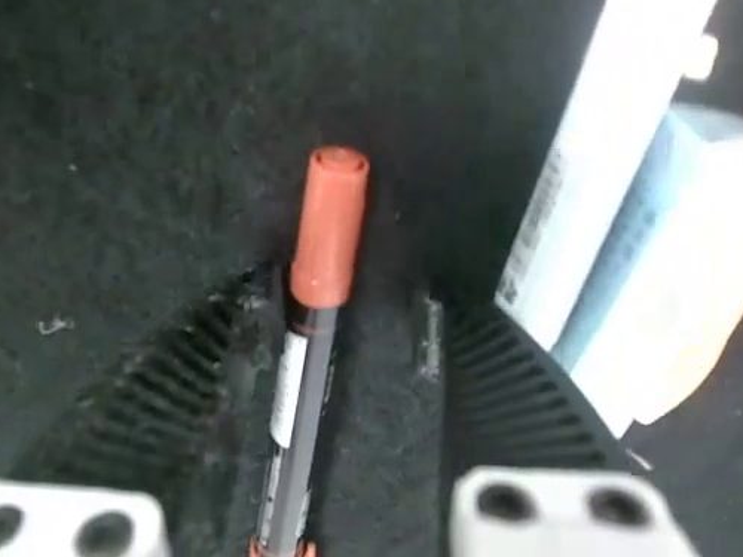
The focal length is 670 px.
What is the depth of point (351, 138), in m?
0.11
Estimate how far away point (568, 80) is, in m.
0.10
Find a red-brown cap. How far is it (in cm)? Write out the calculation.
Position in the image: (335, 195)
Edge pixels: (300, 222), (360, 232)
Apparent size = sqrt((360 - 300)^2 + (232 - 222)^2) = 61 px
Real size ≈ 1.0 cm
Distance = focal length * real size / apparent size = 670 * 1.0 / 61 = 11.0 cm
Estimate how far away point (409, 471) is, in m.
0.15
